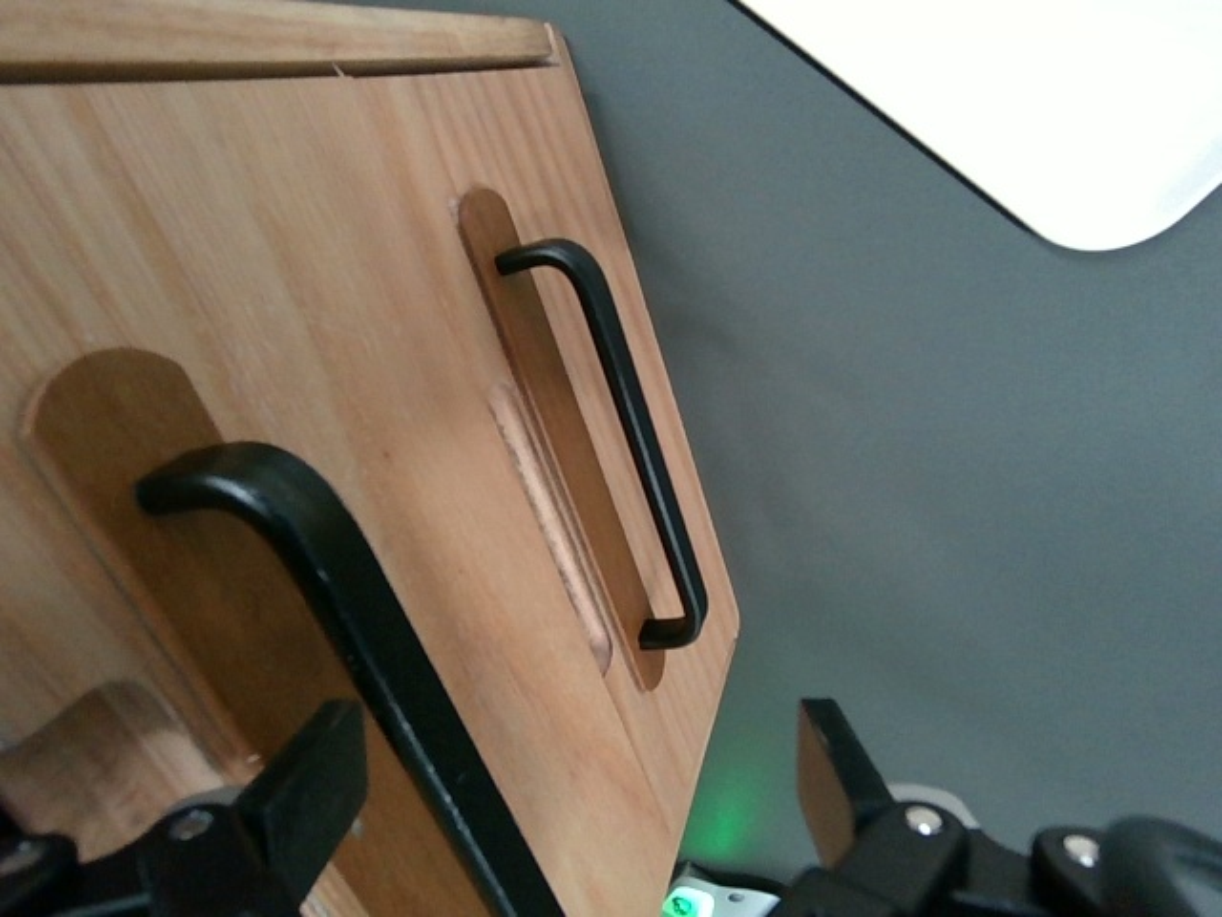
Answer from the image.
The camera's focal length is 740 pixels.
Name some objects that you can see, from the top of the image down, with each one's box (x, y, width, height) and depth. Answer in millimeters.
1. wooden cabinet: [0, 0, 737, 917], 159 mm
2. white panel: [743, 0, 479, 250], 275 mm

